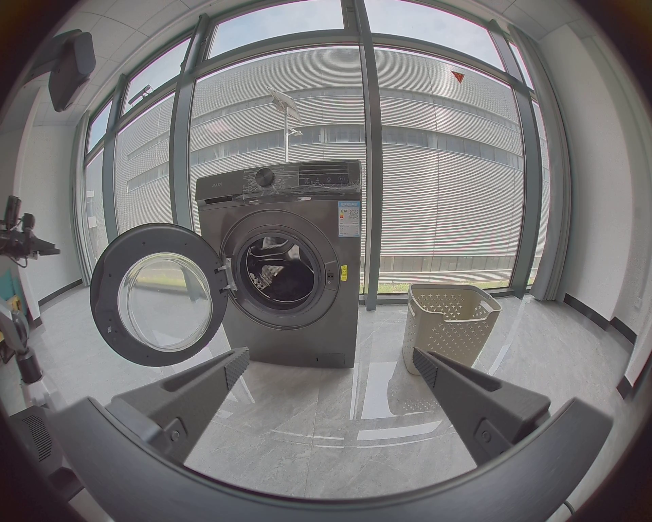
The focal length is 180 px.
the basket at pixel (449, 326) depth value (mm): 549
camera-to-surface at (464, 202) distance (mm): 1047
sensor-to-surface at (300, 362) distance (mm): 723
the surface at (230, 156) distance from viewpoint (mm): 1102
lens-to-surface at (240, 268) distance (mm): 618
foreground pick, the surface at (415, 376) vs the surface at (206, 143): surface at (415, 376)
